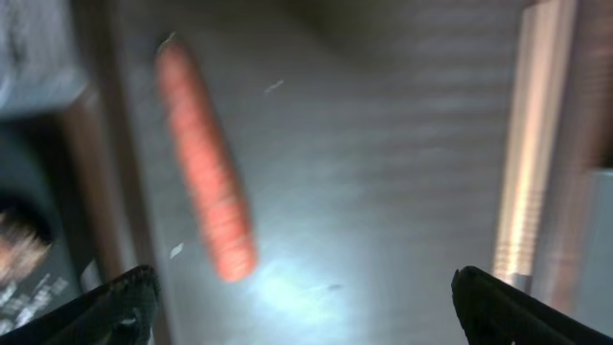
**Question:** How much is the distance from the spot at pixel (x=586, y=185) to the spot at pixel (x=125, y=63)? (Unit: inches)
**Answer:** 13.3 inches.

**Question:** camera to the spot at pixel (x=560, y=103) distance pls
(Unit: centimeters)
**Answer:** 22.3 centimeters.

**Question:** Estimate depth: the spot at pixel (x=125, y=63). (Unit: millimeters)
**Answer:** 164 millimeters.

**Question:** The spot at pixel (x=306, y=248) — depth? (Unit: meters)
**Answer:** 0.214 meters.

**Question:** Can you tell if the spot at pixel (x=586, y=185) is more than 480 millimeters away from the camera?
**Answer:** No.

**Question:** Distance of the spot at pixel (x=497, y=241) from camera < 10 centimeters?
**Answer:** No.

